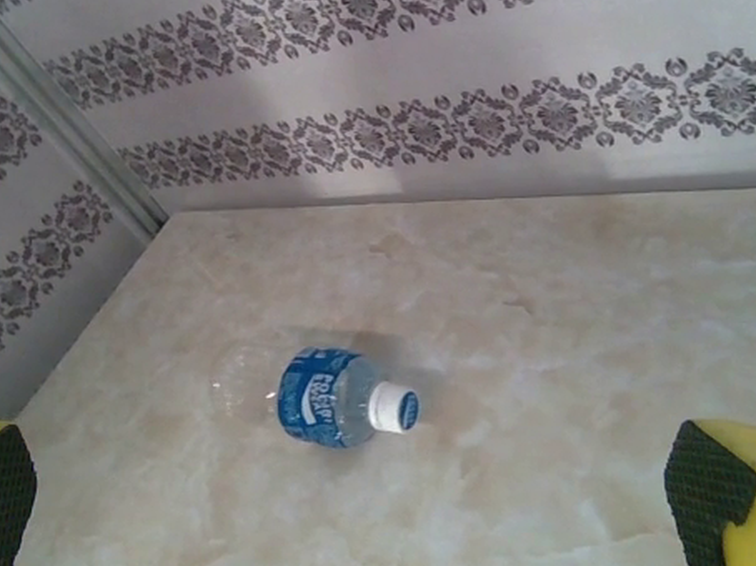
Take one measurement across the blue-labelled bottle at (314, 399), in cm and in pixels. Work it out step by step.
Real size ≈ 6.3 cm
Opposite edges: (312, 442), (318, 348)
Apparent size = √((318 - 312)² + (442 - 348)²) = 94 px
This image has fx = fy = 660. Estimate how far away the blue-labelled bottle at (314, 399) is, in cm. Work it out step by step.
Distance = focal length · real size / apparent size = 660 · 6.3 / 94 = 44.2 cm
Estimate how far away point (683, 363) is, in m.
0.39
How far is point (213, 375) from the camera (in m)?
0.59
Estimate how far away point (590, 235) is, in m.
0.50
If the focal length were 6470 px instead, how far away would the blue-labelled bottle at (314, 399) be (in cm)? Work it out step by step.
Distance = focal length · real size / apparent size = 6470 · 6.3 / 94 = 433.6 cm
